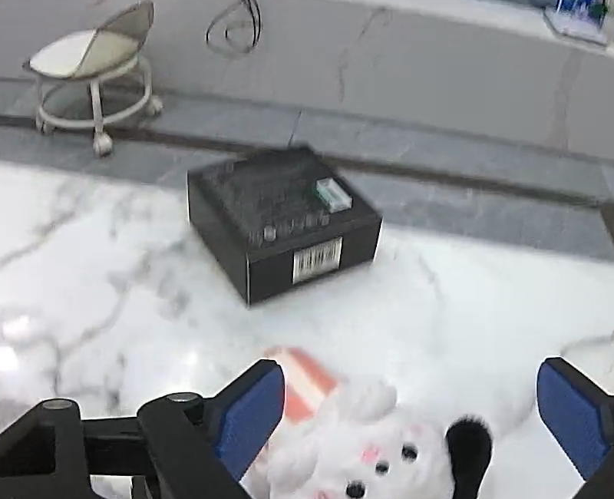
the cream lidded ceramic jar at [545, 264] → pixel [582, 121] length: Not in this picture.
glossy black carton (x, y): [280, 225]
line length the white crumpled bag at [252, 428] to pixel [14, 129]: Not in the image.
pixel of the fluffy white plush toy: [365, 470]
